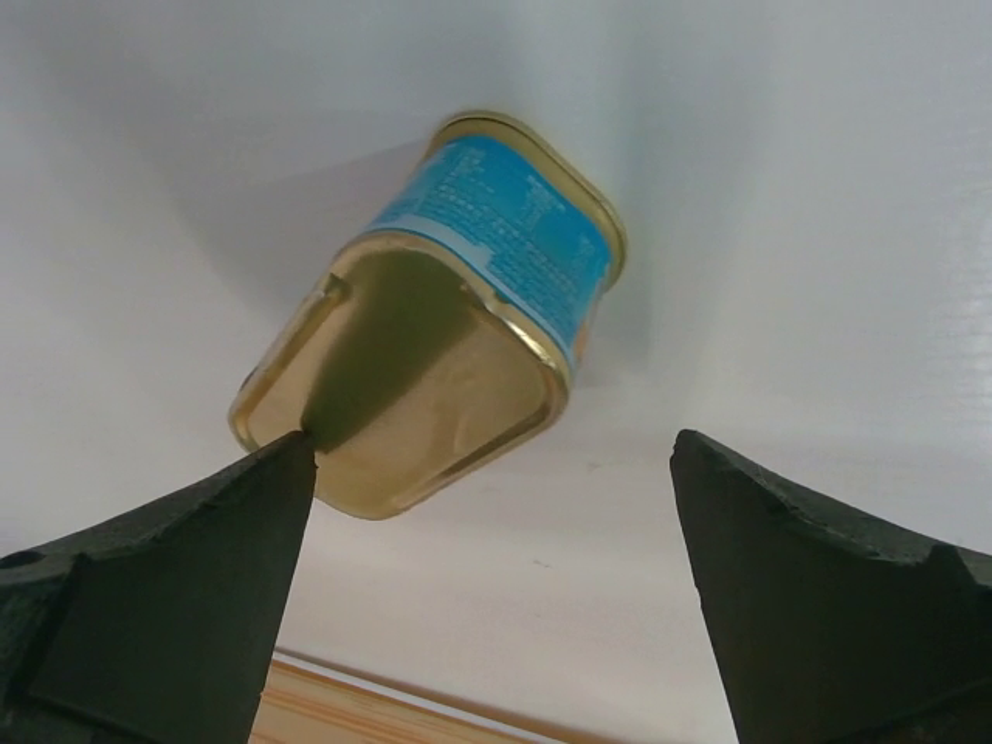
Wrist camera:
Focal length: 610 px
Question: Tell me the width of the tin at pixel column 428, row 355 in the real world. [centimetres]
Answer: about 5.0 centimeters

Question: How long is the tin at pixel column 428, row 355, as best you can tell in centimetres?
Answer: about 10.5 centimeters

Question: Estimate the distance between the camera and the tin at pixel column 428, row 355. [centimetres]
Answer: about 11.6 centimeters

